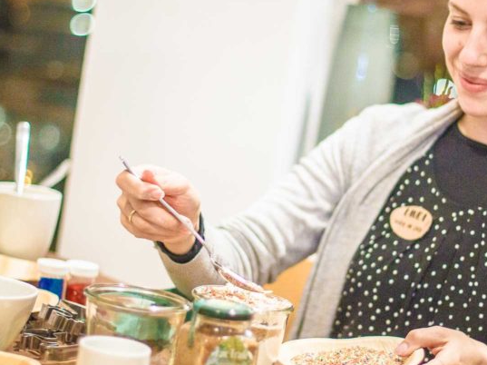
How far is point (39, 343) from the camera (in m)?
1.224
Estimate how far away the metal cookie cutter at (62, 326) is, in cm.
127.1
